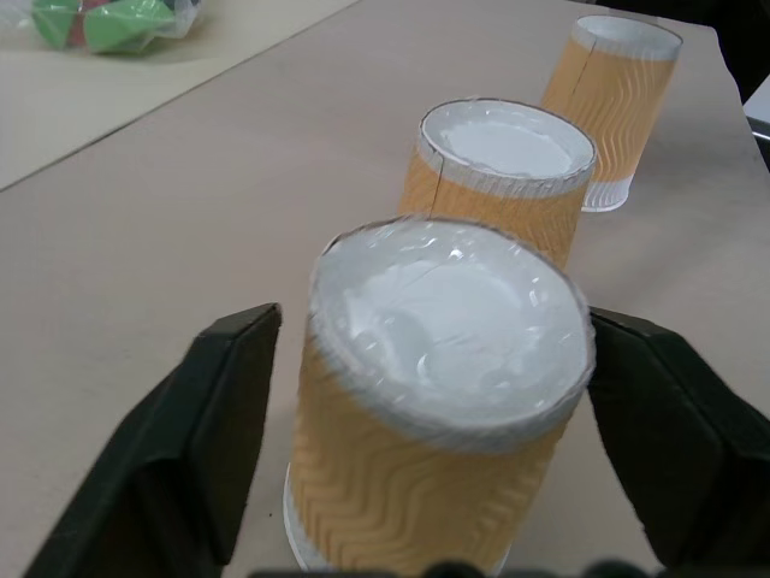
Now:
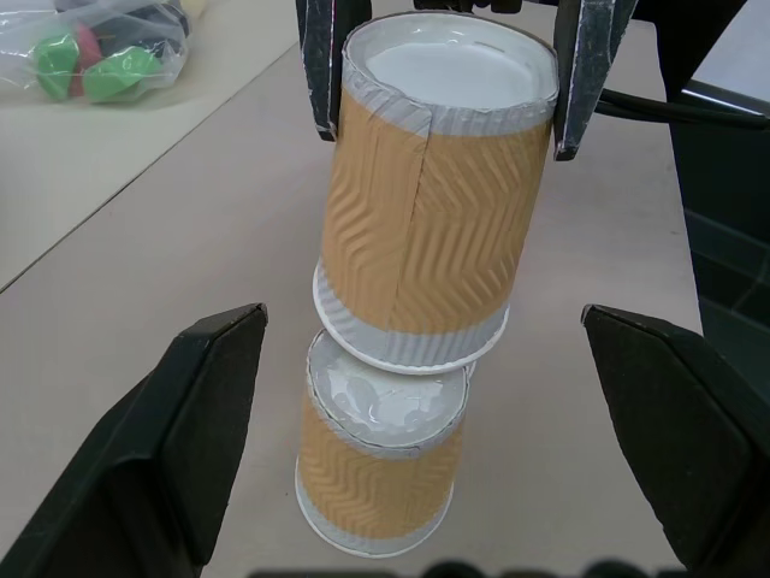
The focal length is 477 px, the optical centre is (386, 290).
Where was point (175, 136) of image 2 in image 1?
[180, 88]
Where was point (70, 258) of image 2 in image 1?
[30, 198]
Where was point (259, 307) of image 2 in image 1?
on the gripper
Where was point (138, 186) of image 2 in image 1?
[130, 132]
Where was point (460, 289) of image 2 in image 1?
moved
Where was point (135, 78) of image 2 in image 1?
[141, 23]
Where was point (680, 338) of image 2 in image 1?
on the gripper
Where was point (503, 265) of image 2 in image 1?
moved
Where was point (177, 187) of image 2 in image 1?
[175, 136]
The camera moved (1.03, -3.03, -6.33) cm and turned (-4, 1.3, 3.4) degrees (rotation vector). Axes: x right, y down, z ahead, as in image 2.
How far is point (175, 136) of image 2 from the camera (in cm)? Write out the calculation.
Match in image 1: (180, 88)
Lens distortion: small
With the camera's turn undone = (180, 88) rotated by (4, -1.3, -3.4) degrees = (147, 59)
Disparity in y = 59 − 136 = -77 px
Pixels from centre = 59 − 290 = -231 px
Depth = (focal length × move down − pixels from centre × move ahead) ÷ disparity = (477 × (-3.03) − (-231) × (-6.33)) ÷ (-77) = (-1445.31 − 1462.23) ÷ (-77) = -2907.54 ÷ (-77) = 37.8 cm
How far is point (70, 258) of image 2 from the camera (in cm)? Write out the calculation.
Match in image 1: (30, 198)
Lens distortion: small
With the camera's turn undone = (30, 198) rotated by (4, -1.3, -3.4) degrees = (1, 183)
Disparity in y = 183 − 258 = -75 px
Pixels from centre = 183 − 290 = -107 px
Depth = (focal length × move down − pixels from centre × move ahead) ÷ disparity = (477 × (-3.03) − (-107) × (-6.33)) ÷ (-75) = (-1445.31 − 677.31) ÷ (-75) = -2122.62 ÷ (-75) = 28.3 cm
